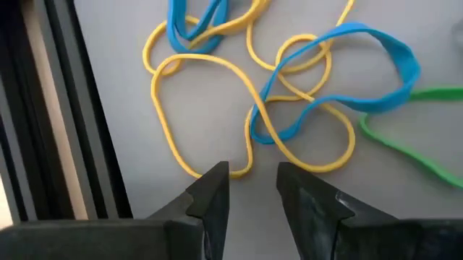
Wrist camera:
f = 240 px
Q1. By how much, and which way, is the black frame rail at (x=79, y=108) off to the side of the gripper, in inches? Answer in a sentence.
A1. The arm's lateral step to align the jaws with the black frame rail at (x=79, y=108) is 3.4 inches to the left.

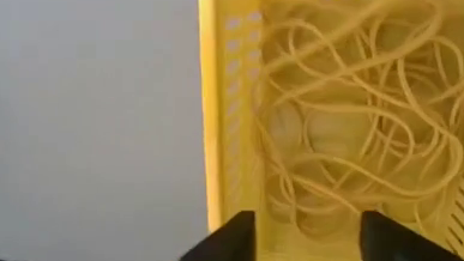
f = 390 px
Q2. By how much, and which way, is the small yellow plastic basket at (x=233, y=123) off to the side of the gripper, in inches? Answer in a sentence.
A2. The arm's lateral step to align the jaws with the small yellow plastic basket at (x=233, y=123) is 0.9 inches to the left.

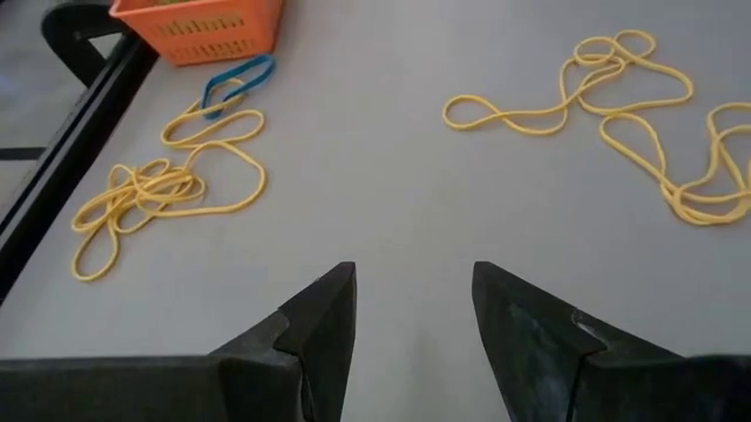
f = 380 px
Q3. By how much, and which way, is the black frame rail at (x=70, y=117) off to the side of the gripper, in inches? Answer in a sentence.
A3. The arm's lateral step to align the jaws with the black frame rail at (x=70, y=117) is 9.7 inches to the left.

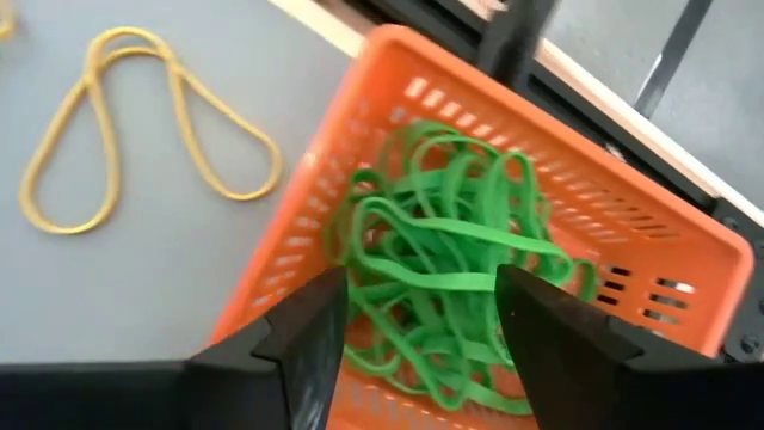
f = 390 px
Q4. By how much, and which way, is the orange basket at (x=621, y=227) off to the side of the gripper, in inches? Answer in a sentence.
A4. The arm's lateral step to align the jaws with the orange basket at (x=621, y=227) is 3.4 inches to the right.

